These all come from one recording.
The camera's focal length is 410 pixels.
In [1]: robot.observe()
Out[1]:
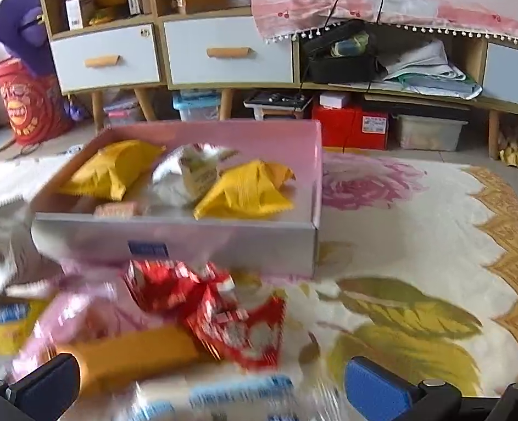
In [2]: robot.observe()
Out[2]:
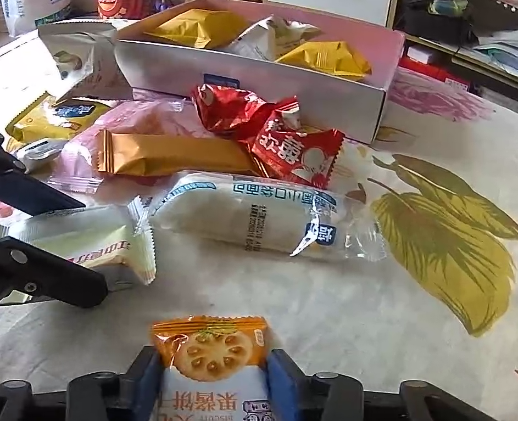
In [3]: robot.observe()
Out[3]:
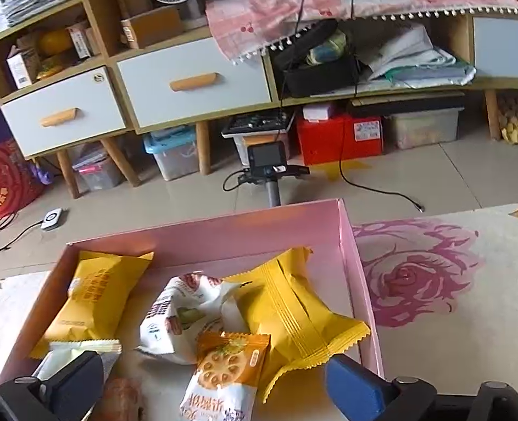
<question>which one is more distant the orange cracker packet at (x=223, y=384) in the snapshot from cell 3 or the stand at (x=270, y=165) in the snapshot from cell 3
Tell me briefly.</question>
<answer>Probably the stand.</answer>
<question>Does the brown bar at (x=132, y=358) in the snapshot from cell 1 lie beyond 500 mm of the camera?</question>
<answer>No.</answer>
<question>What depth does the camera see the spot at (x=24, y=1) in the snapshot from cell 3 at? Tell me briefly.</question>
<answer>Its depth is about 836 mm.</answer>
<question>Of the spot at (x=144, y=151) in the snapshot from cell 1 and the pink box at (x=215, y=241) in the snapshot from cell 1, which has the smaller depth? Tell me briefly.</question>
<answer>The pink box at (x=215, y=241) in the snapshot from cell 1 is in front.</answer>
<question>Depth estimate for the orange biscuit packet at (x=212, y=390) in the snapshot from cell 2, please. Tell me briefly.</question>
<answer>The orange biscuit packet at (x=212, y=390) in the snapshot from cell 2 sits about 118 mm away.</answer>
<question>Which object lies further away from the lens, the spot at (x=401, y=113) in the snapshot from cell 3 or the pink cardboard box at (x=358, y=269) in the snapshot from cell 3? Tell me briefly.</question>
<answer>The spot at (x=401, y=113) in the snapshot from cell 3 is further.</answer>
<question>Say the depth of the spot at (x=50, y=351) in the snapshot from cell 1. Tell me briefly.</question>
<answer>The camera is 211 mm from the spot at (x=50, y=351) in the snapshot from cell 1.</answer>
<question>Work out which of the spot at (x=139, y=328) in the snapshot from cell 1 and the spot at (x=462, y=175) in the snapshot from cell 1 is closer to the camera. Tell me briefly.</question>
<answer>The spot at (x=139, y=328) in the snapshot from cell 1.</answer>
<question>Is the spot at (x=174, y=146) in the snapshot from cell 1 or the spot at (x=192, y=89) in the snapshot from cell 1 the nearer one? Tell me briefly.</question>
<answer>Going with the spot at (x=174, y=146) in the snapshot from cell 1.</answer>
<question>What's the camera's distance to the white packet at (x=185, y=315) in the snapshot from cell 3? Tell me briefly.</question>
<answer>I'd say 243 mm.</answer>
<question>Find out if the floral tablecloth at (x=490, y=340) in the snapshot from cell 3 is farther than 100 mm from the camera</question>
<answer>Yes.</answer>
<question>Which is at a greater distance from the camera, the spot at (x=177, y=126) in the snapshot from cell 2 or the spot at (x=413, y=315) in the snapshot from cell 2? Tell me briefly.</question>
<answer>The spot at (x=177, y=126) in the snapshot from cell 2 sits farther back.</answer>
